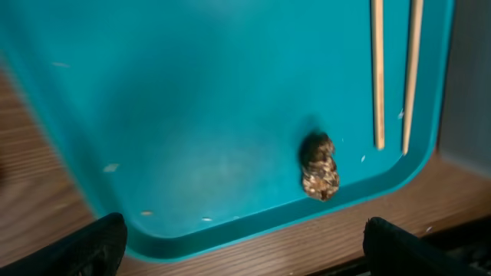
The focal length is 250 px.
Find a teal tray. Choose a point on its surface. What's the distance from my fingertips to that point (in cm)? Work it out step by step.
Where the fingertips would meet: pixel (243, 226), depth ≈ 9.5 cm
Teal tray: pixel (181, 89), depth ≈ 18.3 cm
Ahead = object depth - fingertip depth = 18.3 - 9.5 = 8.8 cm
Right of the fingertips ≈ -4.7 cm
Down from the fingertips ≈ -7.0 cm
Straight-line distance = √(ahead² + right² + down²) = √(8.8² + (-4.7)² + (-7.0)²) = 12.2 cm
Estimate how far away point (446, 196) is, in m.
0.292
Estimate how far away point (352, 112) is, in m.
0.219
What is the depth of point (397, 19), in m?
0.195
